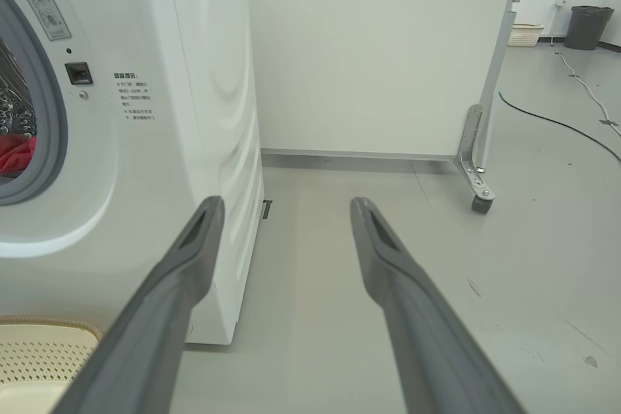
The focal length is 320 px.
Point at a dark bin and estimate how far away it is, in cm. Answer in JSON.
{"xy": [587, 25], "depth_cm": 215.7}
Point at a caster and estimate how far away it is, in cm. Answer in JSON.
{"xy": [481, 204], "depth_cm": 80.3}
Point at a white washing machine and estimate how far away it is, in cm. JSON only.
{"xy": [195, 104], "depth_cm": 35.9}
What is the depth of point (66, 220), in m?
0.416
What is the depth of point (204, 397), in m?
0.498
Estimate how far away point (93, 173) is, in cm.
37.1
